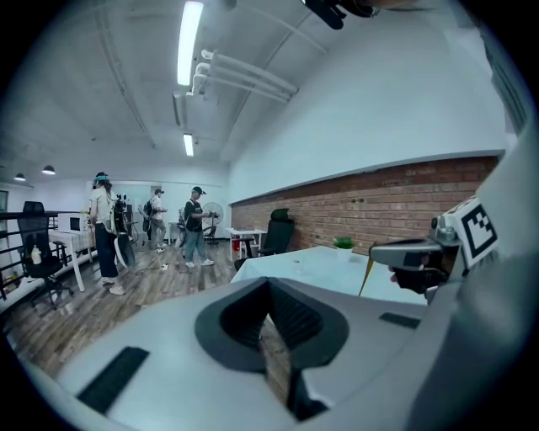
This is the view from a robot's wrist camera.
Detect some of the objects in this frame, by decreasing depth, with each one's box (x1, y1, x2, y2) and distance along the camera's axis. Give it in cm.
black office chair: [203, 226, 218, 247], 368.0 cm
fluorescent ceiling light: [184, 134, 194, 157], 259.7 cm
white desk: [226, 227, 267, 261], 196.6 cm
black office chair: [234, 210, 295, 271], 157.2 cm
green potted plant: [334, 237, 355, 262], 76.0 cm
white desk: [232, 247, 426, 304], 69.8 cm

